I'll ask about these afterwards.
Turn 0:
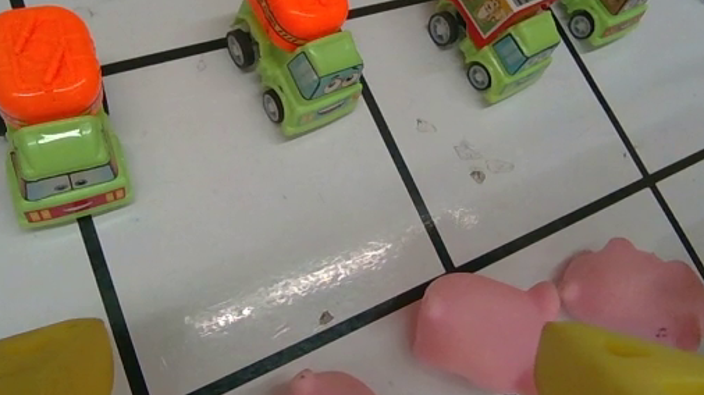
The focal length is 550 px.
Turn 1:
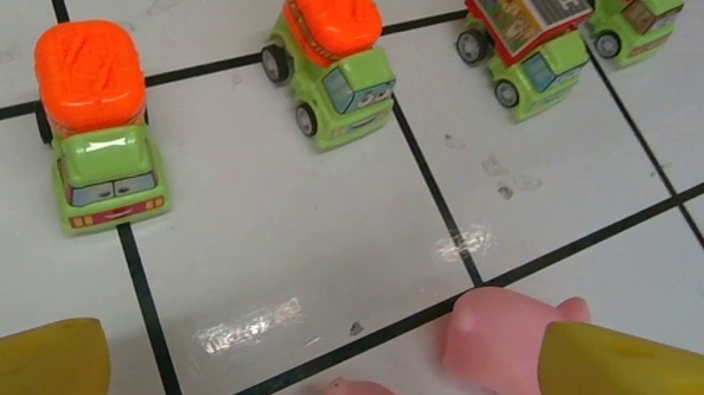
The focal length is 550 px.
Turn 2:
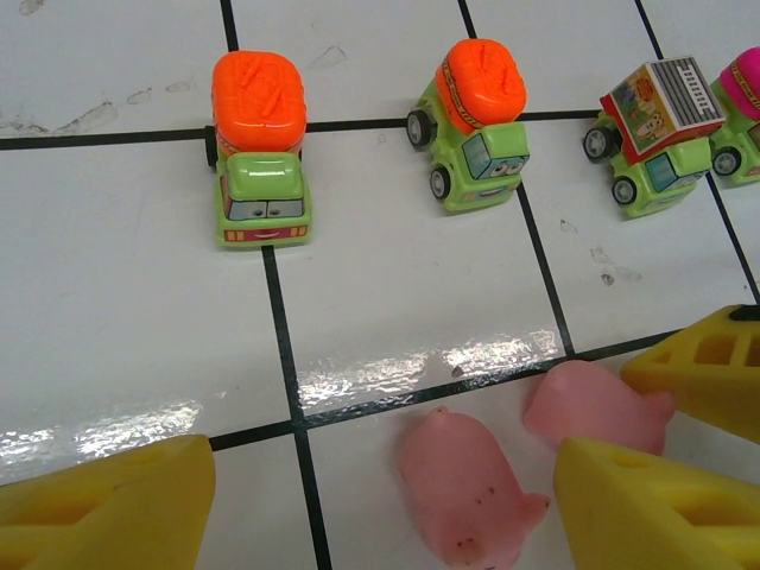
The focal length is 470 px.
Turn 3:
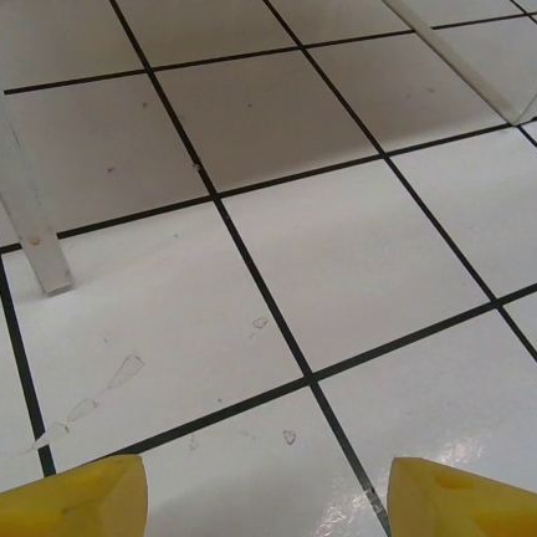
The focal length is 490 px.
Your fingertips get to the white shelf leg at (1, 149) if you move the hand 2.9 inches to the left, 2.0 inches up and 2.8 inches forward.
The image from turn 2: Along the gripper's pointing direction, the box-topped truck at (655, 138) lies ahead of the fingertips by 4.3 inches.
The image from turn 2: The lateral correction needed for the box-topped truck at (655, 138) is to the right.
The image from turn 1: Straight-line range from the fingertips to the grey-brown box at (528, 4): 5.6 inches.
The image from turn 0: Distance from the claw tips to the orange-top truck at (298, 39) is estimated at 3.7 inches.
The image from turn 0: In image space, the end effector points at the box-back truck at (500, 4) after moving up.
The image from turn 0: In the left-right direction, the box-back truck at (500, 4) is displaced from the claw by 2.3 inches to the right.
